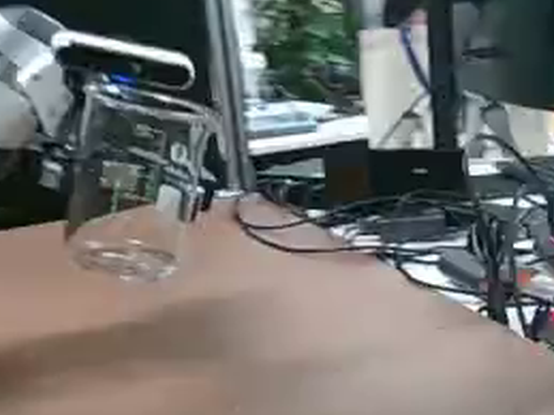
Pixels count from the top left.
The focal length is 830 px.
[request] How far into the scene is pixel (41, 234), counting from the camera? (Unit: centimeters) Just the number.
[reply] 139.0
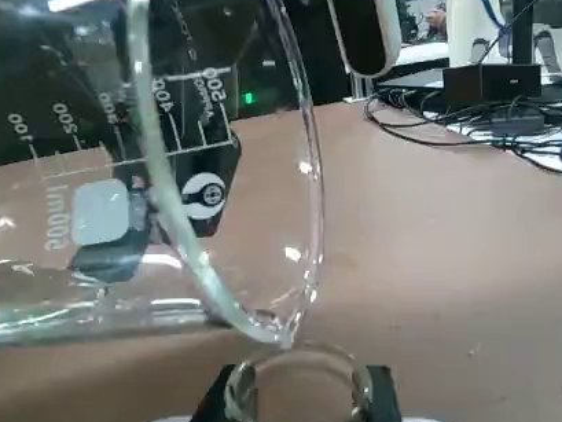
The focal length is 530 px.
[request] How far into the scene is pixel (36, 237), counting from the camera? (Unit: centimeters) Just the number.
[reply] 24.4
